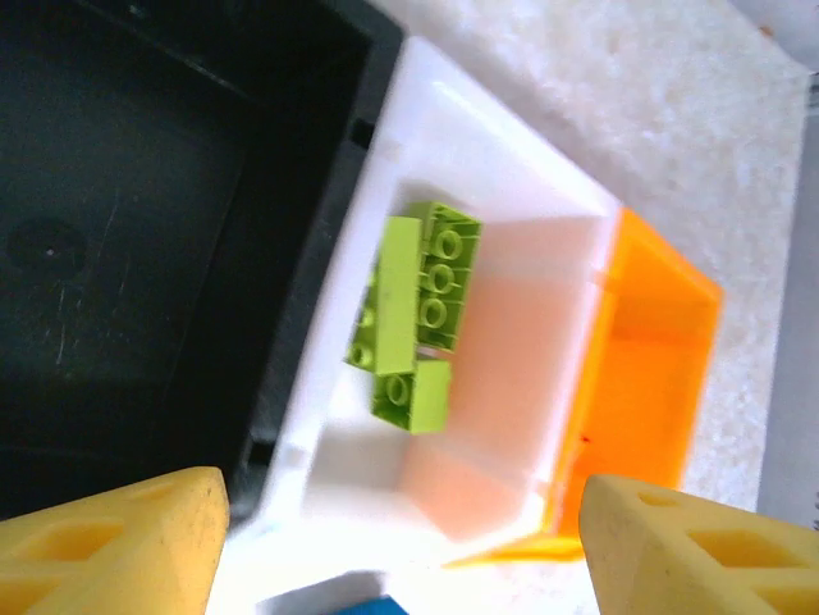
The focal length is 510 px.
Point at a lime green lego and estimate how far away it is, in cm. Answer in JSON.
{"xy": [411, 400], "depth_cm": 21.9}
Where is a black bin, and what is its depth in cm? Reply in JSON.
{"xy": [186, 137], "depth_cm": 18.1}
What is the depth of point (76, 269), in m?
0.17
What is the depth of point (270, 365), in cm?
12.9
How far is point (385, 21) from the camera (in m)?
0.14
